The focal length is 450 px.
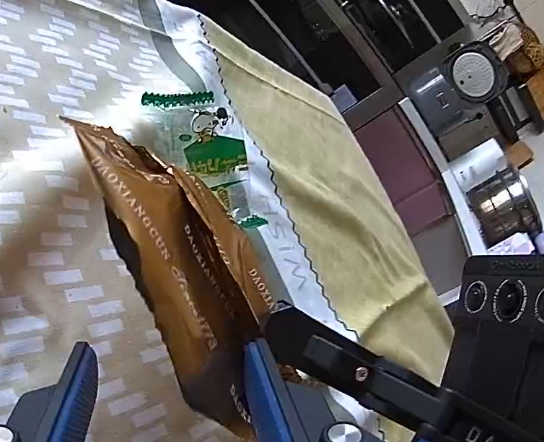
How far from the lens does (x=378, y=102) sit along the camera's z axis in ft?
5.077

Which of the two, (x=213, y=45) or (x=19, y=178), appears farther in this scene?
(x=213, y=45)

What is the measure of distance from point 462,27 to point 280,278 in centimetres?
195.2

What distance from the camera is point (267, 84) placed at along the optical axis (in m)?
0.434

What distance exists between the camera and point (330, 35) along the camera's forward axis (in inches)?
58.39

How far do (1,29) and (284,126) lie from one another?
0.278 metres

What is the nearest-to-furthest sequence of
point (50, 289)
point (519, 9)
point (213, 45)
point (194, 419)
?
point (50, 289) → point (194, 419) → point (213, 45) → point (519, 9)

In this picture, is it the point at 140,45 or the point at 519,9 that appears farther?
the point at 519,9

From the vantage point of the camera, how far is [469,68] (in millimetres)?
1752

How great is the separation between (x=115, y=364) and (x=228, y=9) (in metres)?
1.535

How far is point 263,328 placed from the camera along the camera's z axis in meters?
0.144

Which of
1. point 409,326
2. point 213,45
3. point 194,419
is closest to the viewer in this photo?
point 194,419

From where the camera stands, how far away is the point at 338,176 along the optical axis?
47.3 cm

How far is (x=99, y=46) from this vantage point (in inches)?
8.80

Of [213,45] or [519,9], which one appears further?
[519,9]

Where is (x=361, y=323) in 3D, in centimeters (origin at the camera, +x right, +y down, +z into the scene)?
(6.7, 7.3, 31.8)

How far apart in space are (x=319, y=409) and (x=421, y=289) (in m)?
0.479

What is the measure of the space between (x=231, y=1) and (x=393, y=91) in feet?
2.130

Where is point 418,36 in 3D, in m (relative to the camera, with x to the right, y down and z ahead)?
(0.667, -0.785, 1.747)

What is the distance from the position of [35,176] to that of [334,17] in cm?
149.2

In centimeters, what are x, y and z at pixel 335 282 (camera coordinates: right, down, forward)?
(4.9, 4.5, 33.0)

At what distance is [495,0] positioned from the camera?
1696 mm

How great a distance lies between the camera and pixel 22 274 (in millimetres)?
122
